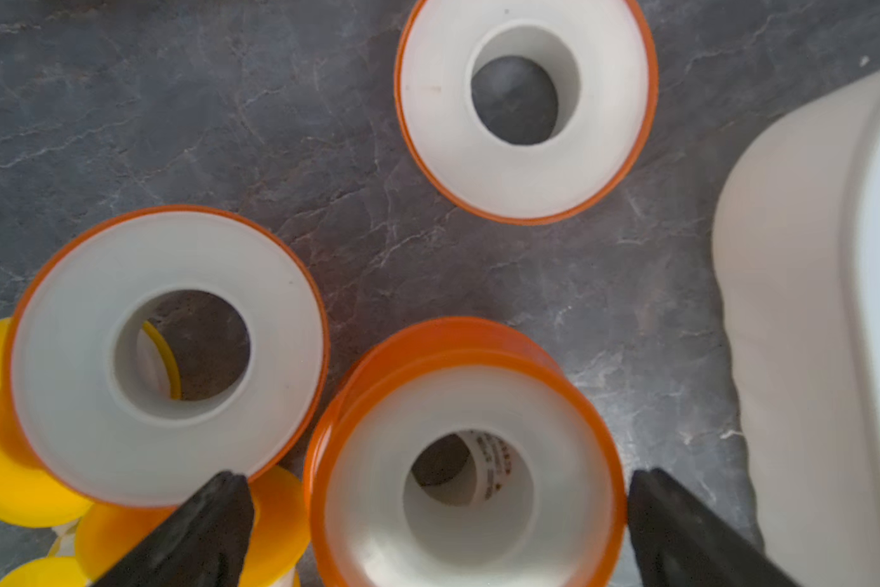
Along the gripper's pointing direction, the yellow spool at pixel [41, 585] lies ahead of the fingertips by 0.007 m.
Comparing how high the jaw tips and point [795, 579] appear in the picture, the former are higher.
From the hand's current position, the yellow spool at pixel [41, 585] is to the left.
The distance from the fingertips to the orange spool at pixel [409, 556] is 0.020 m.
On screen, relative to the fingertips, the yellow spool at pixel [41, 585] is lower.
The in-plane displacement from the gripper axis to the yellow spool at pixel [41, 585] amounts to 0.117 m to the left and 0.052 m down.
